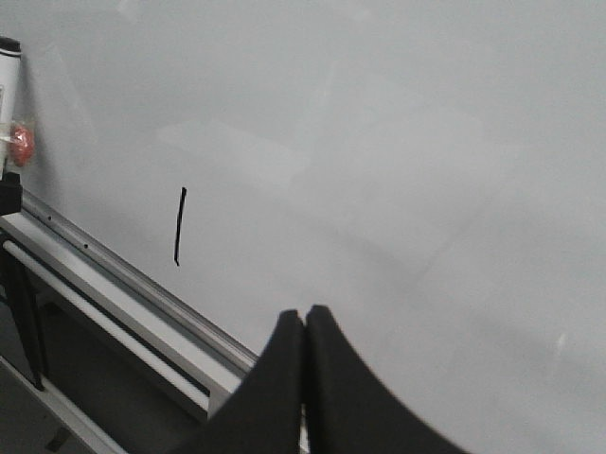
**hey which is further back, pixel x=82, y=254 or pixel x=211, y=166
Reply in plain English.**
Pixel x=82, y=254 is farther.

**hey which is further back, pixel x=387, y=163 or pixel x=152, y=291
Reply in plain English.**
Pixel x=152, y=291 is the more distant one.

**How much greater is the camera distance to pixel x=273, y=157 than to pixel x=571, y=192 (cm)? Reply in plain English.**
Looks like 6.8 centimetres.

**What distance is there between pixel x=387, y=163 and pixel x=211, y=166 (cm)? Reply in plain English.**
11.0 centimetres

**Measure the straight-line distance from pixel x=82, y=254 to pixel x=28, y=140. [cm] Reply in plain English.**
~12.7 centimetres

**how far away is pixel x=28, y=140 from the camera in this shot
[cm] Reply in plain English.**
32.9 centimetres or so.

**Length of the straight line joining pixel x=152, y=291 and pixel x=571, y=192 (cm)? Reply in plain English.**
roughly 29.2 centimetres

